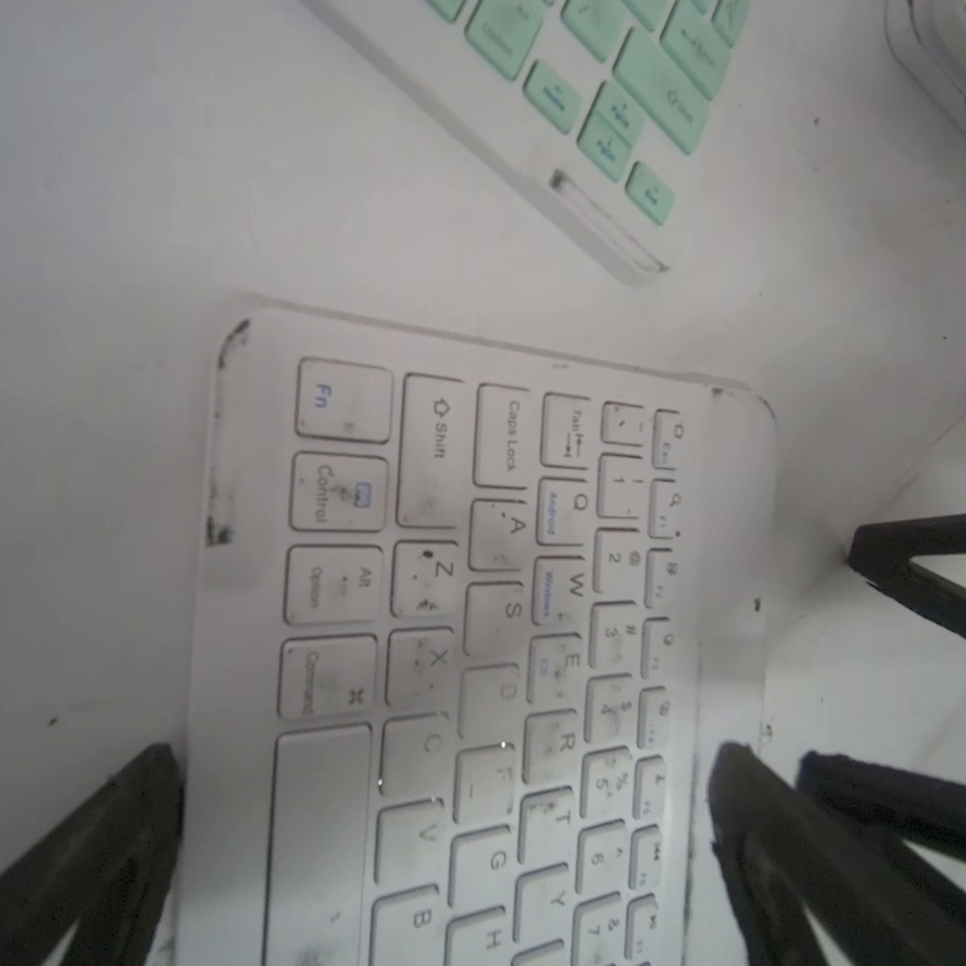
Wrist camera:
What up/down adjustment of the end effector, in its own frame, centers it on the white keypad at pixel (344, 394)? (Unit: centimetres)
5.4 centimetres up.
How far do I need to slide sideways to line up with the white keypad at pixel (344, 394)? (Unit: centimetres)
2.0 centimetres left.
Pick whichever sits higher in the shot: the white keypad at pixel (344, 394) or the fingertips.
The white keypad at pixel (344, 394).
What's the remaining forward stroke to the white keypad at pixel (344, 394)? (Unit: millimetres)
35 millimetres.
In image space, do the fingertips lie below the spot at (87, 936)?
No.
